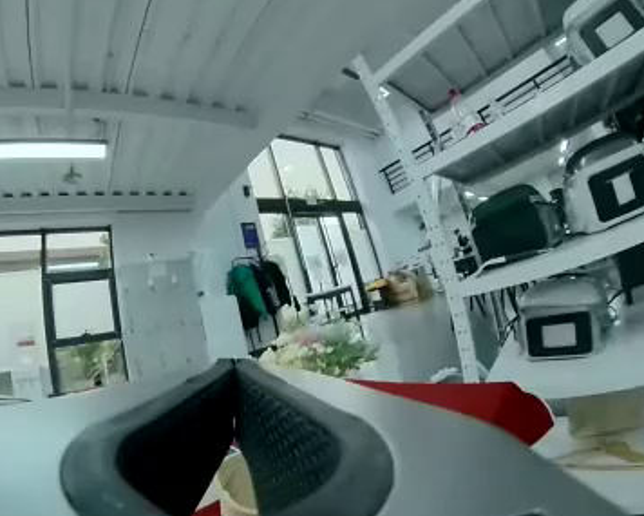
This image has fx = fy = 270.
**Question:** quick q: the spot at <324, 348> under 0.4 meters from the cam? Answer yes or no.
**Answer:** No.

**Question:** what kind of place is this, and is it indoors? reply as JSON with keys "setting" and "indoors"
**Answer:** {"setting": "workshop or lab-like room with metal shelving", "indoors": true}

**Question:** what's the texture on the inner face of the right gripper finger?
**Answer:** It has a dark, bumpy grid-like texture.

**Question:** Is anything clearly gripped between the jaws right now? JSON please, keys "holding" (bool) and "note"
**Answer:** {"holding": false, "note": "nothing clearly gripped, jaw tips look closed together"}

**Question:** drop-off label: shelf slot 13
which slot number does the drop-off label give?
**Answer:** Slot 13

